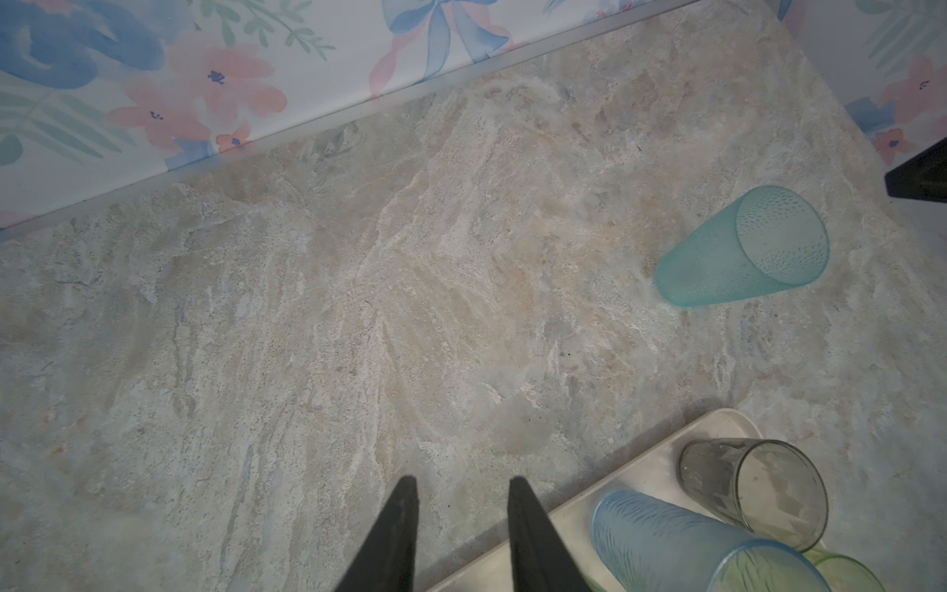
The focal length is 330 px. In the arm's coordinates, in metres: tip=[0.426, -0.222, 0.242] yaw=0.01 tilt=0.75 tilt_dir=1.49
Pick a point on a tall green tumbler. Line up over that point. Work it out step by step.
Tall green tumbler: at (757, 251)
Spot straight below the gripper: (447, 427)
Error right in the image ≈ 0.237 m
Error up in the image ≈ 0.127 m
Image right, in the arm's axes = (cos(yaw), sin(yaw)) = (cos(0.01), sin(0.01)) = (1.000, 0.010)
Image up, in the arm's axes = (-sin(yaw), cos(yaw)) = (-0.010, 1.000)
Move = error right × image right + error up × image up = 0.237 × (1.000, 0.010) + 0.127 × (-0.010, 1.000) = (0.236, 0.129) m
Goal = tip + move = (0.426, -0.222) + (0.236, 0.129) = (0.662, -0.093) m
Distance to move = √(0.236² + 0.129²) = 0.269 m
Lined up before the move (within 0.02 m)? 0.269 ≥ 0.02, so no
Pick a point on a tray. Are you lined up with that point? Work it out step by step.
Tray: at (646, 473)
Spot straight below the gripper: (447, 427)
Error right in the image ≈ 0.193 m
Error up in the image ≈ -0.042 m
Image right, in the arm's axes = (cos(yaw), sin(yaw)) = (cos(0.01), sin(0.01)) = (1.000, 0.010)
Image up, in the arm's axes = (-sin(yaw), cos(yaw)) = (-0.010, 1.000)
Move = error right × image right + error up × image up = 0.193 × (1.000, 0.010) + (-0.042) × (-0.010, 1.000) = (0.193, -0.040) m
Goal = tip + move = (0.426, -0.222) + (0.193, -0.040) = (0.619, -0.262) m
Distance to move = √(0.193² + (-0.040)²) = 0.197 m
Lined up (within 0.02 m)? 0.197 ≥ 0.02, so no
